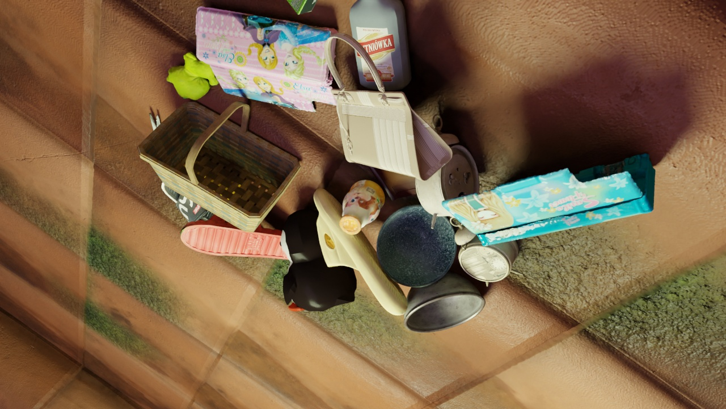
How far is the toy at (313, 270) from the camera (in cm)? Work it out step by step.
Edges: (313, 208), (313, 311)
Actual size ≈ 19.2 cm
Apparent size = 311 − 208 = 103 px
Focal length ≈ 520 px
Depth = focal length × actual size / apparent size = 520 × 19.2 / 103 = 96.9 cm
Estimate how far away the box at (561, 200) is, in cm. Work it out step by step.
Edges: (454, 219), (654, 179)
Actual size ≈ 26.3 cm
Apparent size = √((654 − 454)² + (219 − 179)²) = 204 px
Depth = focal length × actual size / apparent size = 520 × 26.3 / 204 = 67.0 cm
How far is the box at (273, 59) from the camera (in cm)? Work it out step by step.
Edges: (195, 52), (331, 76)
Actual size ≈ 21.1 cm
Apparent size = √((331 − 195)² + (76 − 52)²) = 138 px
Depth = focal length × actual size / apparent size = 520 × 21.1 / 138 = 79.5 cm
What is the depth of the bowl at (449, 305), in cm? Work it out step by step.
Edges: (404, 321), (478, 290)
Actual size ≈ 14.2 cm
Apparent size = √((478 − 404)² + (321 − 290)²) = 80 px
Depth = focal length × actual size / apparent size = 520 × 14.2 / 80 = 92.3 cm
